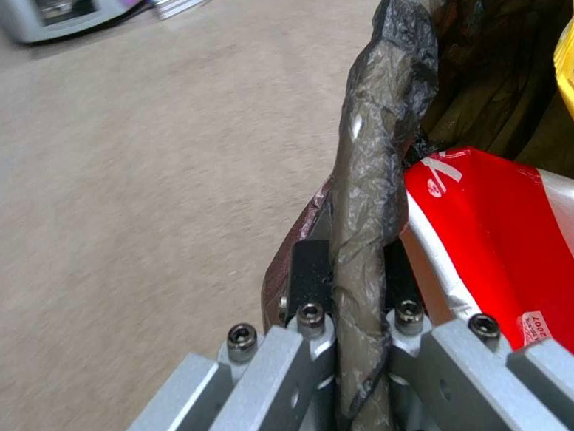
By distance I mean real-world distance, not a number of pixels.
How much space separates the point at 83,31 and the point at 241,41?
56.5 cm

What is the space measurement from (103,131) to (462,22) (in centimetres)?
84.4

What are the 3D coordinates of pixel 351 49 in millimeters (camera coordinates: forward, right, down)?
(901, 165, -318)

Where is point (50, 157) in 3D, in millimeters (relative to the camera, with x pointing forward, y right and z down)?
(811, -509, -95)

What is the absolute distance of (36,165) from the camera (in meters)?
0.800

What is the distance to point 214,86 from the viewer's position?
0.884 m

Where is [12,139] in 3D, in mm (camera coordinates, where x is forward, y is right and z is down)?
(879, -637, -134)

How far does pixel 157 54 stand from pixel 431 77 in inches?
39.66

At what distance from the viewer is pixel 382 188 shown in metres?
0.115

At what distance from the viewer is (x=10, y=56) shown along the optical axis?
3.812 feet

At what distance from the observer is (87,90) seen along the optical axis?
3.136 ft

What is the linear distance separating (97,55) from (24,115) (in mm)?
236

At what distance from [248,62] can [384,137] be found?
0.857 meters

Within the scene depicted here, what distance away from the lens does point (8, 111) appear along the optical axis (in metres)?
0.956

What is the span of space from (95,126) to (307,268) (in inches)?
34.59

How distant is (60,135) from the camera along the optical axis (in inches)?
33.64

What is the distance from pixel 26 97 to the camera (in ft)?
3.221

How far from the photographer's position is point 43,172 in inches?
30.84
